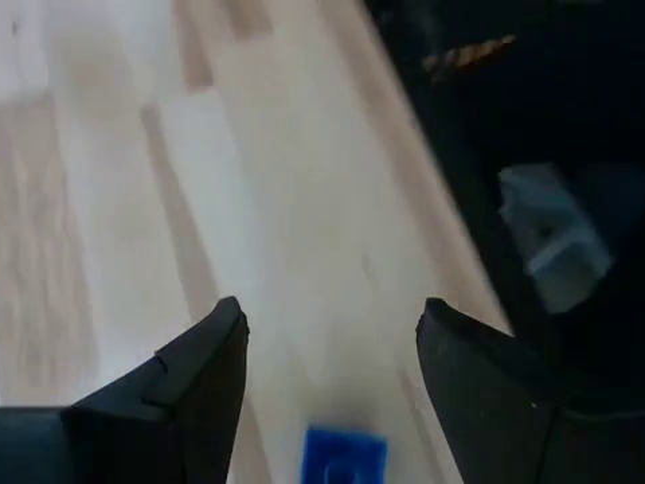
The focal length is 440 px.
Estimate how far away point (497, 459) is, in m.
0.071
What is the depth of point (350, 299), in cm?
21.1
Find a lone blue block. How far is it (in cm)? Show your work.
Pixel: (343, 455)
Endpoints: (304, 455), (387, 455)
Apparent size = 387 - 304 = 83 px
True size ~ 3.4 cm
Depth = focal length * true size / apparent size = 440 * 3.4 / 83 = 18.0 cm
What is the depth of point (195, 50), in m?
0.253
